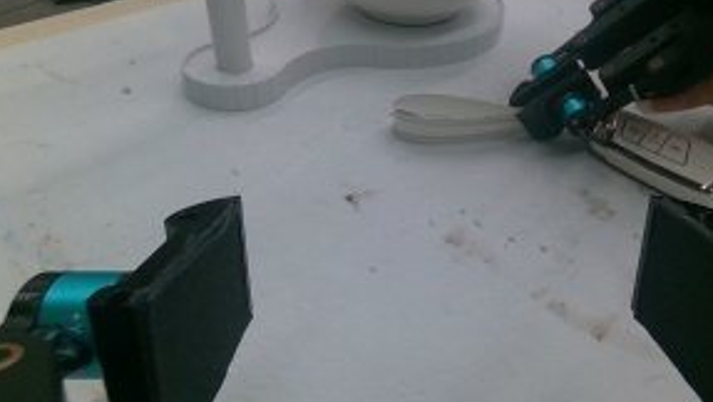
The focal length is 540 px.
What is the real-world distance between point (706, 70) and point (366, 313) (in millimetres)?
190

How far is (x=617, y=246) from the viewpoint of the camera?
231 millimetres

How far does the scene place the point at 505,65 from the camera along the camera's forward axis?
13.99 inches

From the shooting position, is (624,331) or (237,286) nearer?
(237,286)

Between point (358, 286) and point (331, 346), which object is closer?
point (331, 346)

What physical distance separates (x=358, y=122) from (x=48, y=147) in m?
0.155

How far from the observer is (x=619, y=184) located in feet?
0.866

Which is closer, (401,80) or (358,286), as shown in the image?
(358,286)

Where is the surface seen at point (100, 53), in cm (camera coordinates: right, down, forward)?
(-15.8, -9.1, 35.0)

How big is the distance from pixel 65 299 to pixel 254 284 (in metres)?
0.133

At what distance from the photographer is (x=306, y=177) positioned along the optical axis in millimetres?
263

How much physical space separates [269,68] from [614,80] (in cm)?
18.5

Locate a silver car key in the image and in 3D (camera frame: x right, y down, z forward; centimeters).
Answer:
(659, 152), at (15.2, -2.5, 26.1)

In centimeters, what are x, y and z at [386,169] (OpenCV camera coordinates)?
(1.5, -1.5, 26.9)

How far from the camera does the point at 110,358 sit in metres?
0.072

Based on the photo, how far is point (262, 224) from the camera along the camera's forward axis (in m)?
0.238

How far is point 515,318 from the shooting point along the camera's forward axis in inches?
7.93

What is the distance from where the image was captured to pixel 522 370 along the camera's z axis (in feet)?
0.605
